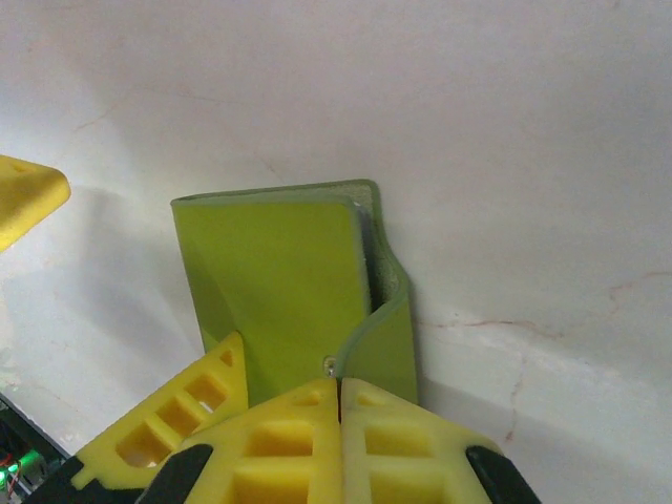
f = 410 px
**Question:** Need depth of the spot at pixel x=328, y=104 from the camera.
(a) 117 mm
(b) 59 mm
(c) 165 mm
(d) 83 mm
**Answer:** (a) 117 mm

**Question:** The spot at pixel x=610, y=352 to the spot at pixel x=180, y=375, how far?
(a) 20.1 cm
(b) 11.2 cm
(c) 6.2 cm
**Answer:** (b) 11.2 cm

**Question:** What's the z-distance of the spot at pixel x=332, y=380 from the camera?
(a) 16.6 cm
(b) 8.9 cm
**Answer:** (b) 8.9 cm

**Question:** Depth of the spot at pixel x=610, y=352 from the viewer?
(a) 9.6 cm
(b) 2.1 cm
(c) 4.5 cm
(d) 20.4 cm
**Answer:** (a) 9.6 cm

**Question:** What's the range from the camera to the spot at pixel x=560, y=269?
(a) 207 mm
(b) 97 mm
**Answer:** (b) 97 mm

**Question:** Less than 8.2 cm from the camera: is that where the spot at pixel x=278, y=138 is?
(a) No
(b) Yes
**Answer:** (a) No

